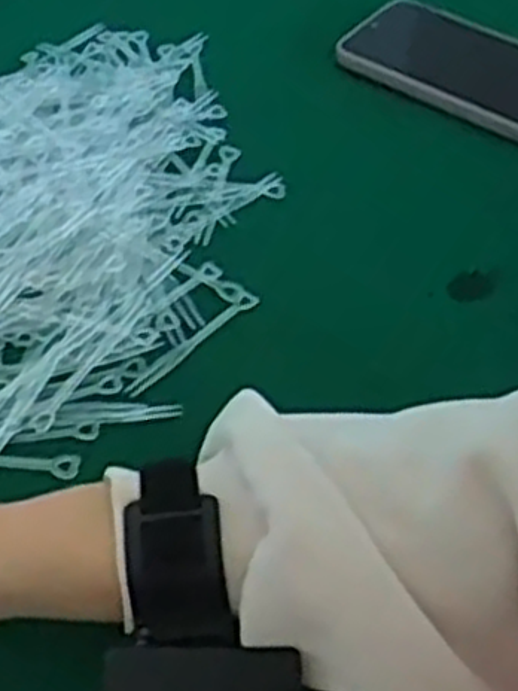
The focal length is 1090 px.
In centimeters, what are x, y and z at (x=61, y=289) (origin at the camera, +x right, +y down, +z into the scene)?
(-10.1, -2.9, 55.4)

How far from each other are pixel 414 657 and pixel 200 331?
8.09 inches

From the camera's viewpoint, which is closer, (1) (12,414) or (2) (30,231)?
(1) (12,414)

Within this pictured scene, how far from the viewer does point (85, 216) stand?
22.87 inches

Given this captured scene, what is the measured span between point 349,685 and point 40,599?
117 millimetres

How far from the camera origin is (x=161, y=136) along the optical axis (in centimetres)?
63.2

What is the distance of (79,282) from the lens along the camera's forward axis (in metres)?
0.56

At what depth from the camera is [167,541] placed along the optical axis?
39.3cm

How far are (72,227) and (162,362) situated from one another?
101 mm

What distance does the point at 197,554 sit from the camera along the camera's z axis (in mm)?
393

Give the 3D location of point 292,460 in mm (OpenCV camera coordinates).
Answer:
(12, 42, 398)

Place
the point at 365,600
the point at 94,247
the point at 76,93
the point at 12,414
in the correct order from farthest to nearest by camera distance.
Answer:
the point at 76,93, the point at 94,247, the point at 12,414, the point at 365,600

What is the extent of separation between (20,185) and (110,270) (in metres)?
0.09

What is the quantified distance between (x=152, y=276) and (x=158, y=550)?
19.8 centimetres

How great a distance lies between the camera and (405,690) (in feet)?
1.31

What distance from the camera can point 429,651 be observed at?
0.40m

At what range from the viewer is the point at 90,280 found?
55.6 centimetres

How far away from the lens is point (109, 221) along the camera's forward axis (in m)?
0.58

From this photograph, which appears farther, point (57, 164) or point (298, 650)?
point (57, 164)

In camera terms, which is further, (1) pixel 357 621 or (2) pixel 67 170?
(2) pixel 67 170

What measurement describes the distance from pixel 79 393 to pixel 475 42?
13.47 inches

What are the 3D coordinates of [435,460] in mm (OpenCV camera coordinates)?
(64, 42, 393)

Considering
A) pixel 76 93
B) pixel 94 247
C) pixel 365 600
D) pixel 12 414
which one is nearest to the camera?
pixel 365 600
